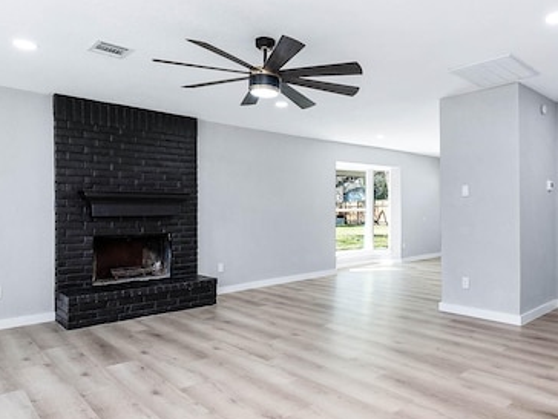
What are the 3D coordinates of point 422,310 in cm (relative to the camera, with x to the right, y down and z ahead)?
(167, 117, 486)

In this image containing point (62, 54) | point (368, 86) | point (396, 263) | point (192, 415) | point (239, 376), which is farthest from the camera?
point (396, 263)

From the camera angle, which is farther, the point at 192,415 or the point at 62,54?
the point at 62,54

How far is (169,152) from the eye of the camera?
18.9 ft

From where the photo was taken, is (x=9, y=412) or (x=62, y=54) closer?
(x=9, y=412)

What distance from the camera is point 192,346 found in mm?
3821

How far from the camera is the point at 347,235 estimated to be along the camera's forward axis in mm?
9356

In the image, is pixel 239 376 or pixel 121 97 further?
pixel 121 97

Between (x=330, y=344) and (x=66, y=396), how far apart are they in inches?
79.0

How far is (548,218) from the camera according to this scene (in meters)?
4.70

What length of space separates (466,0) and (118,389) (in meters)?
3.30

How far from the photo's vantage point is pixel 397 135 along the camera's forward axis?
7.23 m

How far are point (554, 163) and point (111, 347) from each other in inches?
201

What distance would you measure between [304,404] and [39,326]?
334 cm

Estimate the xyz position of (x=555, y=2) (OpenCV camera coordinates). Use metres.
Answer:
(1.69, -1.26, 2.51)

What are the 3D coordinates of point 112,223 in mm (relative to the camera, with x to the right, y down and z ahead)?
(-1925, 163, 5249)

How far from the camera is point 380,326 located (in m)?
4.30

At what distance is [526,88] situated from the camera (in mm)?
4267

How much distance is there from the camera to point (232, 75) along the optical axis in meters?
4.12

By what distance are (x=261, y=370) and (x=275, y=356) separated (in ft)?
1.01

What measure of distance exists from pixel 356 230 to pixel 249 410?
23.6 ft

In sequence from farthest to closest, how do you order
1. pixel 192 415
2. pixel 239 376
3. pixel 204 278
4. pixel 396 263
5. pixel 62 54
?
pixel 396 263 → pixel 204 278 → pixel 62 54 → pixel 239 376 → pixel 192 415

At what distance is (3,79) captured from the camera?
174 inches
